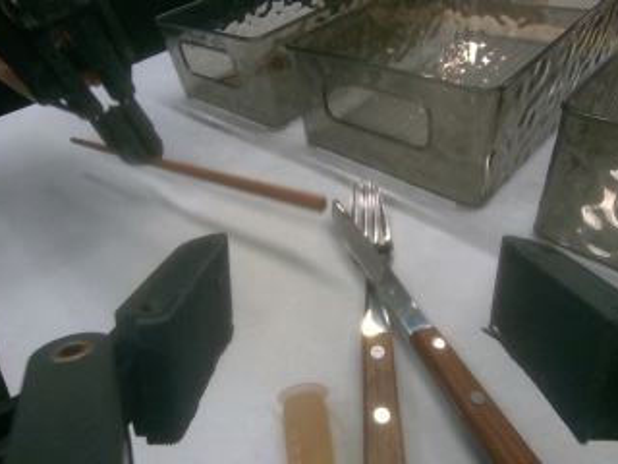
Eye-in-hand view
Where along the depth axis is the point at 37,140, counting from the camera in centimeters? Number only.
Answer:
41.6
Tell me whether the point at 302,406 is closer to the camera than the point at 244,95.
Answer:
yes
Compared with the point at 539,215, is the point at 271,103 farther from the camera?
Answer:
yes
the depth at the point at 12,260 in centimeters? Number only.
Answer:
28.8
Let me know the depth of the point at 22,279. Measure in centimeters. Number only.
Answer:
27.2
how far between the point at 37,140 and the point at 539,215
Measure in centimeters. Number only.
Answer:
44.2
